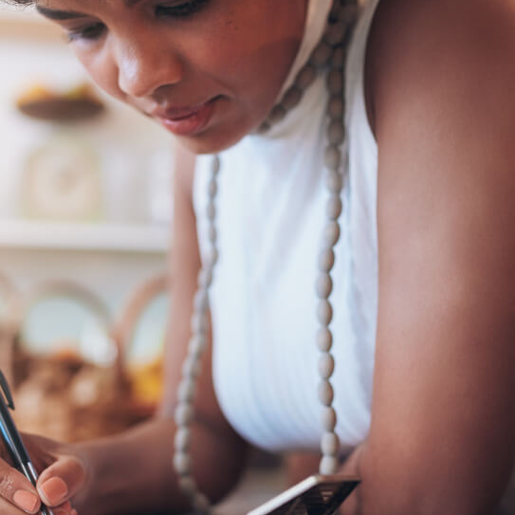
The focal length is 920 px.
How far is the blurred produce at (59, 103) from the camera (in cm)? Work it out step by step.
Endpoints: (14, 106), (104, 102)
True size ≈ 27.5 cm
Size in the image = √((104 - 14)² + (106 - 102)²) = 90 px
Distance = focal length · true size / size in the image = 920 · 27.5 / 90 = 281.1 cm
